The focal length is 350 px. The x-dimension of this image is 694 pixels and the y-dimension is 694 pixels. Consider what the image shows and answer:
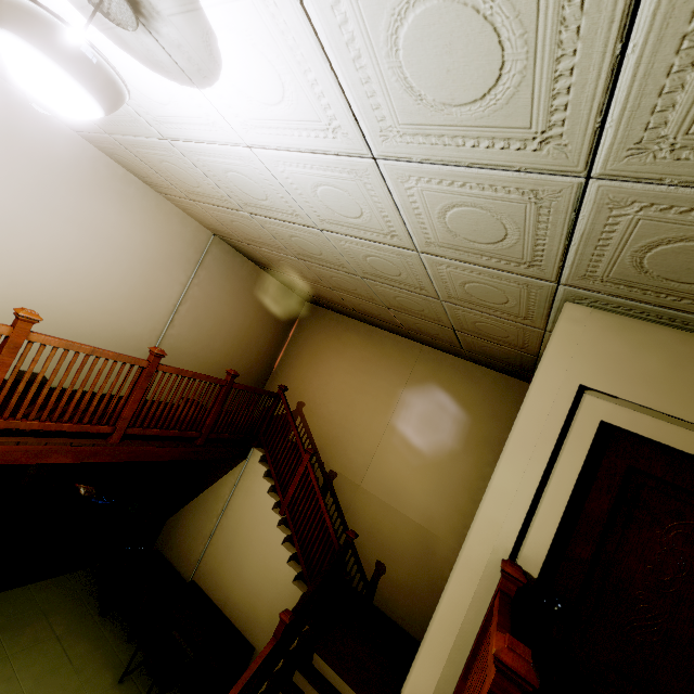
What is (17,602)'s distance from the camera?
4.73 meters

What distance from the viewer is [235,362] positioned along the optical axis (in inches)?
265

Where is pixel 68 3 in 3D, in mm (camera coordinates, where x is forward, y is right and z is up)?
(1765, -1414, 1745)

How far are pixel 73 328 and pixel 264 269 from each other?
3036 millimetres

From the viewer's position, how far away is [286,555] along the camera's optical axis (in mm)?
4895

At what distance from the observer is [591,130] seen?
46.7 inches

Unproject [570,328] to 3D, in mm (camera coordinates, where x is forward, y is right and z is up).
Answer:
(2361, 1524, 129)

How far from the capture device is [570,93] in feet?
3.61

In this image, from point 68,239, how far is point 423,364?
5383 millimetres

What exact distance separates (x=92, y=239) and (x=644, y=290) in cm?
527

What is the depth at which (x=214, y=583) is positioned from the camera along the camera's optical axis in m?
5.25

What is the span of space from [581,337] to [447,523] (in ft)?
14.0

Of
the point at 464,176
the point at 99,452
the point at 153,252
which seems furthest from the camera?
the point at 153,252

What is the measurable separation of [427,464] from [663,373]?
166 inches

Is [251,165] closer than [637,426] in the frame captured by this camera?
No

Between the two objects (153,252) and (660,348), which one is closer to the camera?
(660,348)

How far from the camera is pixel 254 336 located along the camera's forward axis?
271 inches

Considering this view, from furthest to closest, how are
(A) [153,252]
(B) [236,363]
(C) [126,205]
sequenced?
1. (B) [236,363]
2. (A) [153,252]
3. (C) [126,205]

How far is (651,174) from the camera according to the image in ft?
4.07

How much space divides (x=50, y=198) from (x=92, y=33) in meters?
2.54

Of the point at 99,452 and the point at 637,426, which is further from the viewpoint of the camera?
the point at 99,452

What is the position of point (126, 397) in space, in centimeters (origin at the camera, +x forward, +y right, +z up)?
(362, -231, -53)

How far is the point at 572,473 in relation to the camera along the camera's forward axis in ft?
7.06
